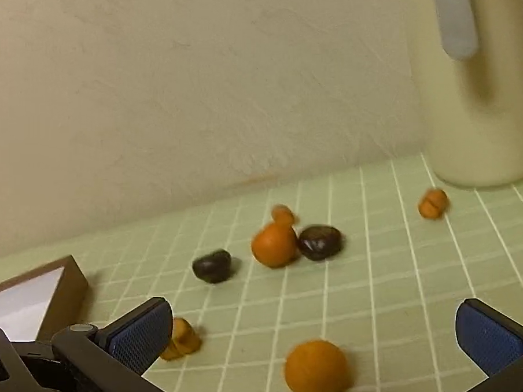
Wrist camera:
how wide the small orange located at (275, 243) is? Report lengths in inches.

1.6 inches

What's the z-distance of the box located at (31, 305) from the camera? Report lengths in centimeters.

44.2 centimeters

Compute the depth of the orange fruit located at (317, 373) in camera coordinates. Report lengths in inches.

9.4 inches

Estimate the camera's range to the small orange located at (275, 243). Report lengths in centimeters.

37.4 centimeters

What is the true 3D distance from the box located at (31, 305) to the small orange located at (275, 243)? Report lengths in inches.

13.3 inches

